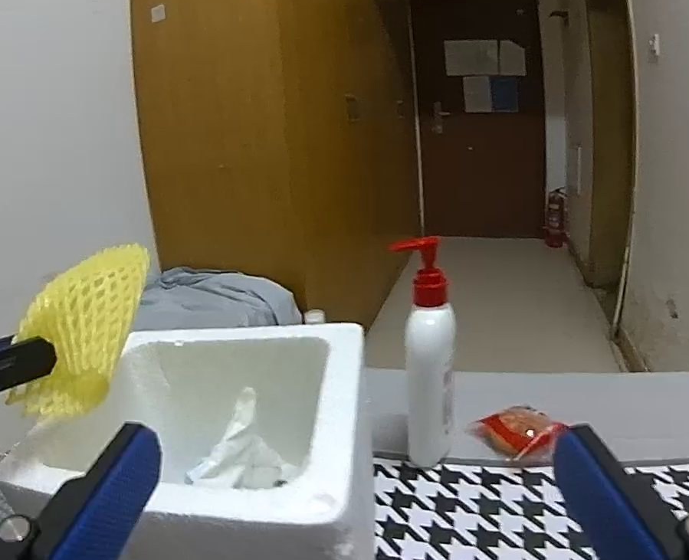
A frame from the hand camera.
**Question:** Give the depth of the spot at pixel 223,497 relative to the camera.
**Answer:** 17 cm.

**Question:** Depth reading at the spot at pixel 251,124?
**Answer:** 141 cm.

**Question:** camera to the spot at pixel 460,183 distance pls
**Answer:** 374 cm.

**Question:** The spot at pixel 538,70: more than 600 cm from the lens or not?
**Answer:** No.

